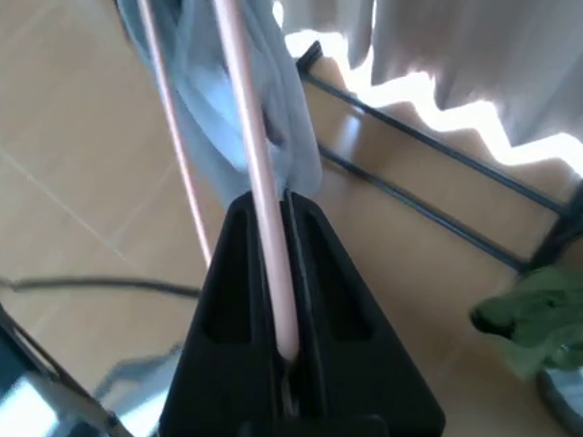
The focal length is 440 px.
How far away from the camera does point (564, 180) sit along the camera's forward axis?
1069 millimetres

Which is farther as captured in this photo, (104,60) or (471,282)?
(104,60)

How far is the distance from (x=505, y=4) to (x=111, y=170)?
40.26 inches

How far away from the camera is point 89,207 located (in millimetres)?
1206

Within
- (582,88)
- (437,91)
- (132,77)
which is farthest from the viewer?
(132,77)

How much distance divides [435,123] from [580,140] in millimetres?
306

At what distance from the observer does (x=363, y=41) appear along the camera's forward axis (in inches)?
40.75

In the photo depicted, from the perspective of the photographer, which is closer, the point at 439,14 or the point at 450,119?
the point at 439,14

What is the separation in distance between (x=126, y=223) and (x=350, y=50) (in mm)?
738

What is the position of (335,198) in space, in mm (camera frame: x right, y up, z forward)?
(109, 49, 1136)

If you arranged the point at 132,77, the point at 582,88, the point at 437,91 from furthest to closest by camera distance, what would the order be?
the point at 132,77 → the point at 437,91 → the point at 582,88

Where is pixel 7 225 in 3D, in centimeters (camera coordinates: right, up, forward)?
(-84.2, -2.2, 121.1)

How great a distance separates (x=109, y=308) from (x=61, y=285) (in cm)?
16.6

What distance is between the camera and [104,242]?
1.166 m

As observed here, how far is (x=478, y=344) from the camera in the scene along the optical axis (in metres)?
0.992

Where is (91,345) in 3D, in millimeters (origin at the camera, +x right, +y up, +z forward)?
(-516, -330, 1074)

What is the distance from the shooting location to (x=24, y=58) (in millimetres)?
1420

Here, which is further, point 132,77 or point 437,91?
point 132,77

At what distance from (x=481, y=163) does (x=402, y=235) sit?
0.846ft

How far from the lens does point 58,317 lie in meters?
1.106

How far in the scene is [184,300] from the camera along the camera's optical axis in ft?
3.590

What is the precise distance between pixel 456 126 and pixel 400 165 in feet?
0.542

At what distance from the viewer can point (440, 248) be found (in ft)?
3.493
